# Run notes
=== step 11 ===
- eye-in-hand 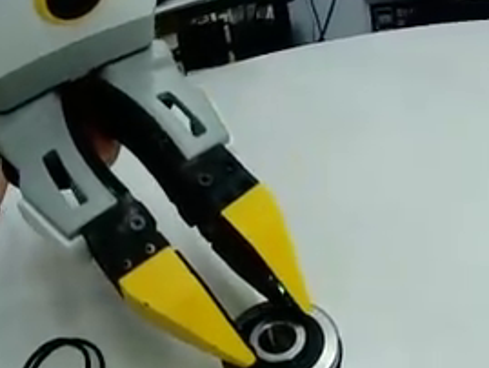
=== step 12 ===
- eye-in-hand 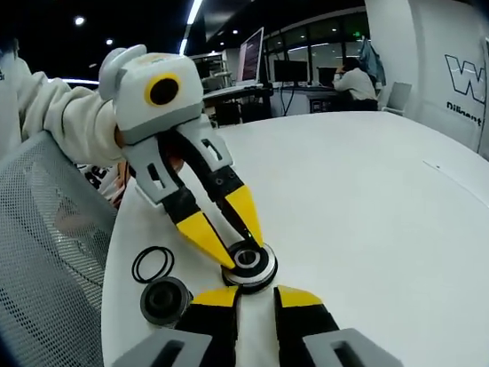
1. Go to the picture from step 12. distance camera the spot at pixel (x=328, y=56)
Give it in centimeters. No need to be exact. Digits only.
284
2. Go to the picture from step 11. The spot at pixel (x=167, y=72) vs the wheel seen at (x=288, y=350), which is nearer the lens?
wheel seen at (x=288, y=350)
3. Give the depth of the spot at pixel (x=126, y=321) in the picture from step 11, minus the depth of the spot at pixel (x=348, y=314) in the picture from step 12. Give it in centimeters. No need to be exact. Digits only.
8
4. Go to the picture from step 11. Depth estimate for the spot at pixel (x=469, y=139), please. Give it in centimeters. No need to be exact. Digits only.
26
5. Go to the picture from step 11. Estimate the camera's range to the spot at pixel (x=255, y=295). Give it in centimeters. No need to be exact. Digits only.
17
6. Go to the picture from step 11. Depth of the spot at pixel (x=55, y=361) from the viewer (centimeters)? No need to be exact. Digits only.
15
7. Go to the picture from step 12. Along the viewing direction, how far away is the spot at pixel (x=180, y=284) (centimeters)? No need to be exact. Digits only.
12
